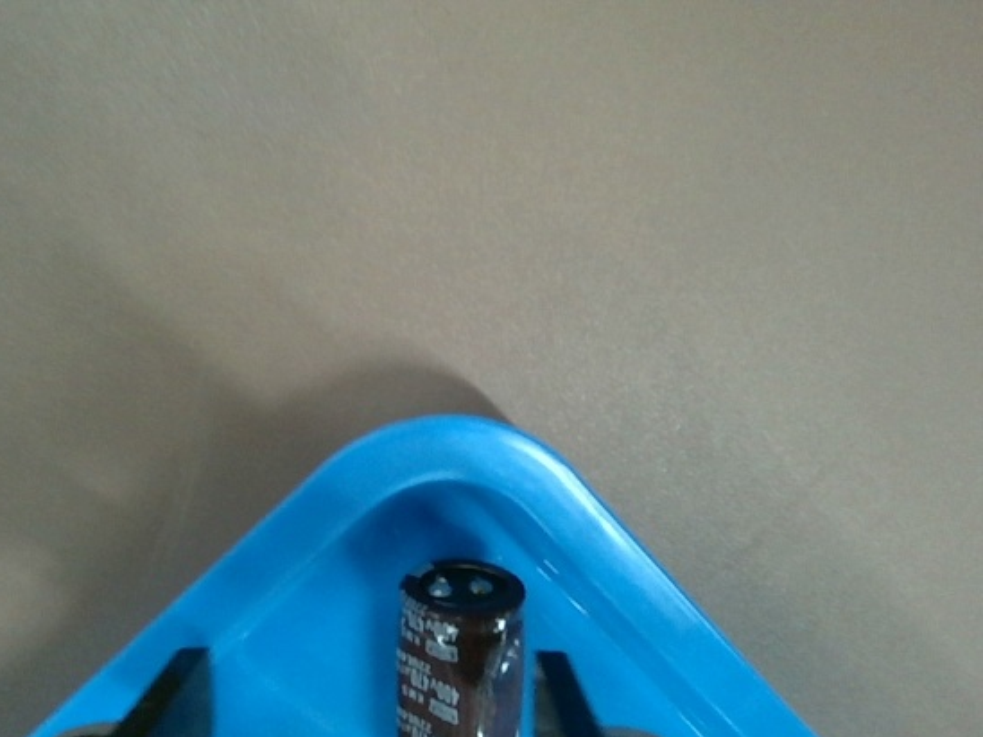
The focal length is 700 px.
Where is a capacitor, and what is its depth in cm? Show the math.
Location: (461, 709)
Edge pixels: (399, 695), (520, 700)
Span in the image = √((520 - 399)² + (700 - 695)²) = 121 px
True span ≈ 2.7 cm
Distance = focal length · true span / span in the image = 700 · 2.7 / 121 = 15.6 cm
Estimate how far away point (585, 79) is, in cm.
15.1
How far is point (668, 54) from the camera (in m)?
0.150
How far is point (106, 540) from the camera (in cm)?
17.4
